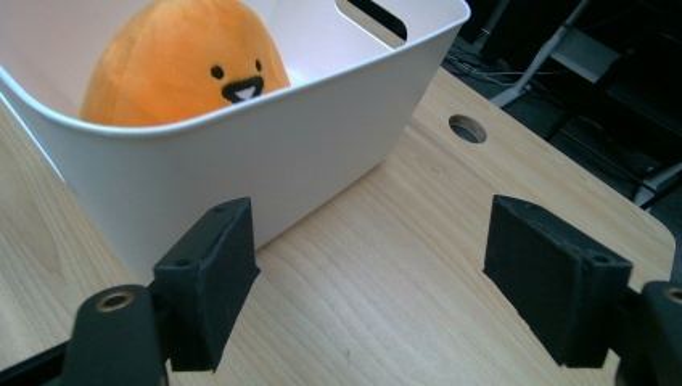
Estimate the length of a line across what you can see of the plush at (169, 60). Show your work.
Actual size ≈ 8.9 cm
Edge pixels: (88, 86), (268, 30)
Size in pixels = sqrt((268 - 88)^2 + (86 - 30)^2) = 189 px
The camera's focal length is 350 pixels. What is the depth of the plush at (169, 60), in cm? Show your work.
Distance = focal length * actual size / size in pixels = 350 * 8.9 / 189 = 16.5 cm
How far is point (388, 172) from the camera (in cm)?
33.3
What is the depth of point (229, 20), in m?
0.160
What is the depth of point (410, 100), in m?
0.251
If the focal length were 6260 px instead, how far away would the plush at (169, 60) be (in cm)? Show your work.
Distance = focal length * actual size / size in pixels = 6260 * 8.9 / 189 = 294.8 cm
